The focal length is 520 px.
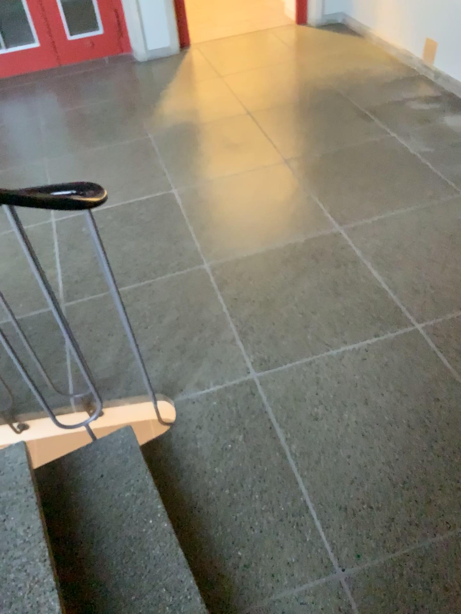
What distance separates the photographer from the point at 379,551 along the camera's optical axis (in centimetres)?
146

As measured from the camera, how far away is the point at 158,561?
136cm

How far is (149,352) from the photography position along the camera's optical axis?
2.09 meters

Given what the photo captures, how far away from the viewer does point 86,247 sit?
261 cm

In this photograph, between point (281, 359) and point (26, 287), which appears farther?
point (26, 287)

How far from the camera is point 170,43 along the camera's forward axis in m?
4.36

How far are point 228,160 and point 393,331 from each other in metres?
1.57

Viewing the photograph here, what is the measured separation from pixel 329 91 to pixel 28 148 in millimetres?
2095

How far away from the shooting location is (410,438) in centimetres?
169

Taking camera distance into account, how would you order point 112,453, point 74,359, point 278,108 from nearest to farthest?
point 112,453, point 74,359, point 278,108

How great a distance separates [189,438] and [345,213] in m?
1.42

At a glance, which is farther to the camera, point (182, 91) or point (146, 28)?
point (146, 28)

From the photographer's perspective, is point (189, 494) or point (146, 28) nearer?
point (189, 494)

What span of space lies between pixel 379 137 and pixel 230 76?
4.78 ft

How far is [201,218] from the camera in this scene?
2678mm

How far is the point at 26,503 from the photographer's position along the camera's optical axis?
4.39ft

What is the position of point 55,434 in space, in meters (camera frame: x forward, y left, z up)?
(1.92, 0.65, -0.50)

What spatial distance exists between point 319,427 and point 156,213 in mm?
1504

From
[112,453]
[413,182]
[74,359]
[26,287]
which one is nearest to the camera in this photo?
[112,453]

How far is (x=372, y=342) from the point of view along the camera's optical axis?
6.54 ft

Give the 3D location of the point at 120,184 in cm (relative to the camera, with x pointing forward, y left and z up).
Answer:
(298, 63, 67)

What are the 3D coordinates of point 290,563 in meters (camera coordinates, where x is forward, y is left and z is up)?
(1.46, -0.17, -0.74)

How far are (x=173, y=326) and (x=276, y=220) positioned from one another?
0.82 metres
